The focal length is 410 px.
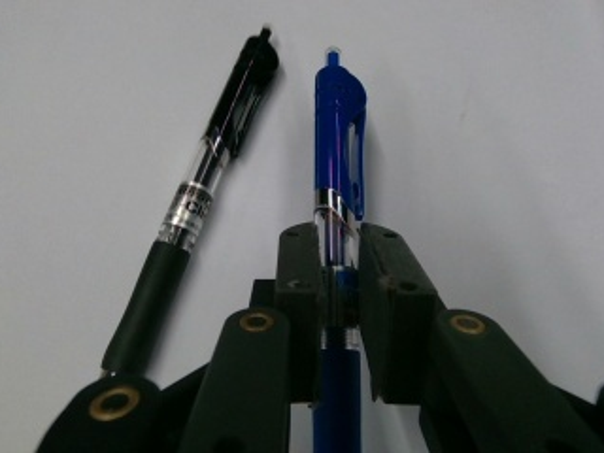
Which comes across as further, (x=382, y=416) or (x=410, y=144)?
(x=410, y=144)

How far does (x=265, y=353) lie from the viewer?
6.1 centimetres

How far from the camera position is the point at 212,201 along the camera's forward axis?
139 millimetres

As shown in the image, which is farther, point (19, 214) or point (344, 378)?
point (19, 214)

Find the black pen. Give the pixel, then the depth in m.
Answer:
(199, 189), 0.130 m

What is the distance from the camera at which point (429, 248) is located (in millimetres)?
130

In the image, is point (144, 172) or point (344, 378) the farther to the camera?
point (144, 172)

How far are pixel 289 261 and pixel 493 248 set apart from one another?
0.254ft

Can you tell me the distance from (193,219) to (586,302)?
0.120 m

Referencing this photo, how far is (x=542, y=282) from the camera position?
0.408 ft

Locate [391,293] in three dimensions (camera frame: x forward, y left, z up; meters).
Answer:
(0.072, -0.016, -0.012)

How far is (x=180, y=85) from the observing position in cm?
16.0

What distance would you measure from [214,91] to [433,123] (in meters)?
0.083

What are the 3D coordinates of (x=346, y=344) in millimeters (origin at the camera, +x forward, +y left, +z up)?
(91, -10, -26)

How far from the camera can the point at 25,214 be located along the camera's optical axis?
0.140 metres

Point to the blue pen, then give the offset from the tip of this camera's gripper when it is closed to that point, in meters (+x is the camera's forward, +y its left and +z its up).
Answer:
(336,180), offset (-0.005, -0.002, 0.019)

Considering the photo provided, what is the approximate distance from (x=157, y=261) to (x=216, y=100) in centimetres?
6.9

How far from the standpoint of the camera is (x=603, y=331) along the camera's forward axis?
11.8cm

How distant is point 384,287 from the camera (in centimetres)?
7.5
